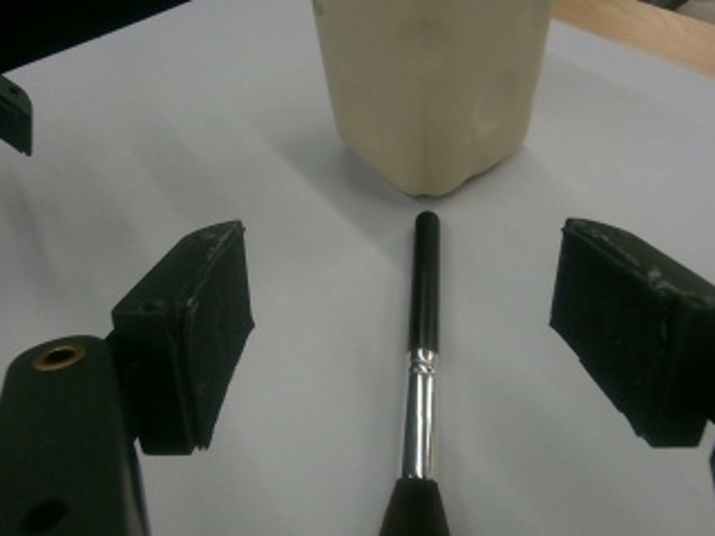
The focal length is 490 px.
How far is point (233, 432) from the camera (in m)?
0.178
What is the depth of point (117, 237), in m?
0.248
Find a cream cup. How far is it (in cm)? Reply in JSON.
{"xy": [432, 77], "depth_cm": 18.5}
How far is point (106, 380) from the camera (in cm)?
6.4
